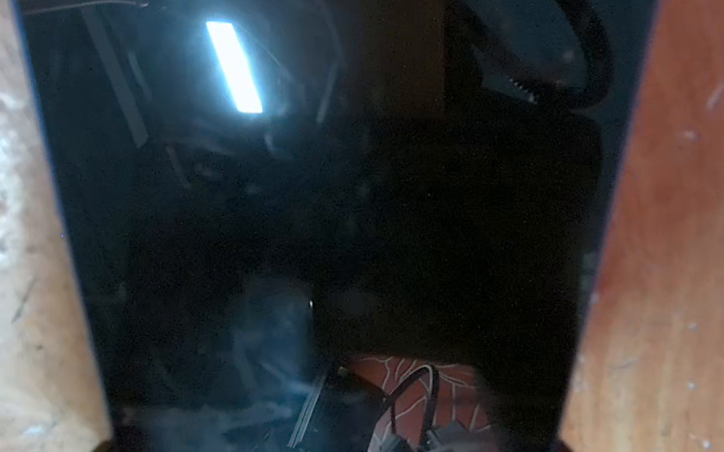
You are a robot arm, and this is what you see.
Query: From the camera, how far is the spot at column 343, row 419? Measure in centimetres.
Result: 8.3 centimetres.
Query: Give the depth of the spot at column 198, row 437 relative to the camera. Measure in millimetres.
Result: 84 millimetres.
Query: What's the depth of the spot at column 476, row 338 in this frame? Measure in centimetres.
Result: 7.8 centimetres.
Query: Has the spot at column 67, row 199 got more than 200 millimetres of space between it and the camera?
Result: No.
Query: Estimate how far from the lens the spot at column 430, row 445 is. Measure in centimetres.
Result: 8.6 centimetres.
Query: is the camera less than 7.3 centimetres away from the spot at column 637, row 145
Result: No.
